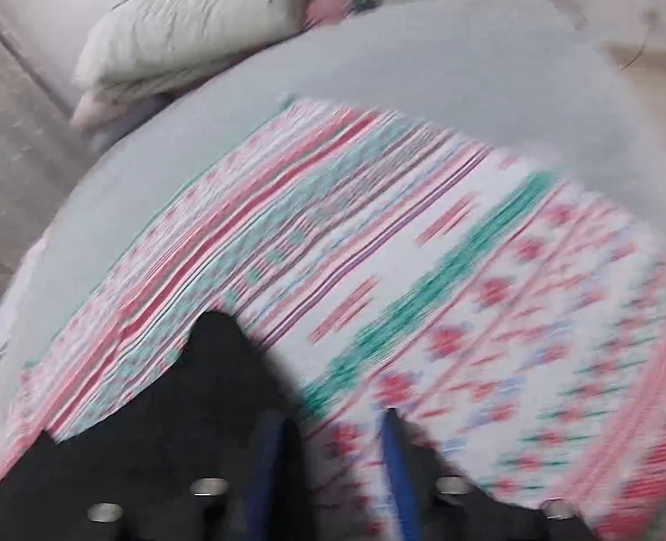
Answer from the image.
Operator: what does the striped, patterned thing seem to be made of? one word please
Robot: fabric
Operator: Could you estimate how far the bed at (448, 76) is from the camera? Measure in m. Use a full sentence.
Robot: Relative to the camera, the bed at (448, 76) sits at a depth of 0.300 m.
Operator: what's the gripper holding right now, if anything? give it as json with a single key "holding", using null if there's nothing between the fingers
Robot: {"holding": null}
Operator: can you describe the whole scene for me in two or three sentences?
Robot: a white cloth with red, green, purple and blue stripes and patterns is spread over a pale grey bed, with a piece of black fabric lying at the lower left. a pale pillow sits on a pile of bedding at the back. the gripper's dark fingers with blue inner edges show at the bottom, and the picture is a bit blurry.
